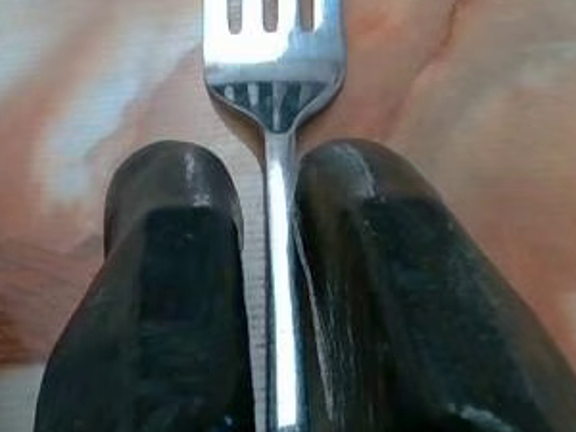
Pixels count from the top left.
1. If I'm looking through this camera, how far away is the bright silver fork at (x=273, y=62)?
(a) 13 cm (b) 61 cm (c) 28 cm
(a) 13 cm
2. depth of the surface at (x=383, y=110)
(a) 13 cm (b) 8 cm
(a) 13 cm
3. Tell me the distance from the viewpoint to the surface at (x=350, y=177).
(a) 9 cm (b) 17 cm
(a) 9 cm
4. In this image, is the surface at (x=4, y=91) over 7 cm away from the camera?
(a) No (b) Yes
(b) Yes
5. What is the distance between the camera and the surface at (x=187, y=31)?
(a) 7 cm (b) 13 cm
(b) 13 cm
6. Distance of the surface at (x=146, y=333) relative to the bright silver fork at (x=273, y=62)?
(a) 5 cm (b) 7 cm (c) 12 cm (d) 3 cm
(b) 7 cm
